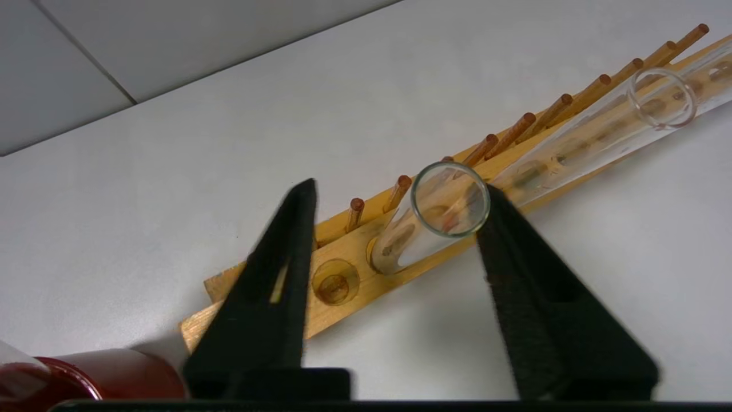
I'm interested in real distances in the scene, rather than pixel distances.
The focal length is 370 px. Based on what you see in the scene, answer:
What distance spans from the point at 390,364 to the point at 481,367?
2.47 inches

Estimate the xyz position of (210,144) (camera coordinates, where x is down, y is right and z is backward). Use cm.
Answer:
(-4.5, -11.8, -28.4)

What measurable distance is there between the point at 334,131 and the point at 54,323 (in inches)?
9.18

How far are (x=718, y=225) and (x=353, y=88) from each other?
0.31 meters

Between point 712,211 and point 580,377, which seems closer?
point 580,377

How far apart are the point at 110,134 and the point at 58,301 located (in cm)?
12.4

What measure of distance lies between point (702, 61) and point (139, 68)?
367 millimetres

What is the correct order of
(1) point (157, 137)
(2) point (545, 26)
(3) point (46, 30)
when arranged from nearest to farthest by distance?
(3) point (46, 30)
(1) point (157, 137)
(2) point (545, 26)

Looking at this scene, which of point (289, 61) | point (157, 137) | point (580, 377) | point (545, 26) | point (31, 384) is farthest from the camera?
point (545, 26)

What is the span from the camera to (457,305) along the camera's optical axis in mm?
261

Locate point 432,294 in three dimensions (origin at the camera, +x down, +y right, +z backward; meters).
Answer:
(0.065, 0.050, -0.262)

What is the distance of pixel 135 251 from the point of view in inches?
10.15

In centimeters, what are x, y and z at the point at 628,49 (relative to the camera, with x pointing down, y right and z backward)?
(-14.1, 24.4, -33.6)

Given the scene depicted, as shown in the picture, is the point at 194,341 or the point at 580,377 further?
the point at 194,341

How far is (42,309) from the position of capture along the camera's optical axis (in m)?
0.24

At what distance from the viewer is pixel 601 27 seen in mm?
341

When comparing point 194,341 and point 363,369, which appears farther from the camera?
point 363,369

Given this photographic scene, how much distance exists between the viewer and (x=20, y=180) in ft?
0.88

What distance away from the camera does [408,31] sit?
1.071 feet

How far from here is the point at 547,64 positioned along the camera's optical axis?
0.33m

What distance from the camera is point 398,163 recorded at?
289 mm

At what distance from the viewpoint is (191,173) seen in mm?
277

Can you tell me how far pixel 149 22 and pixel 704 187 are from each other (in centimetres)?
43.7
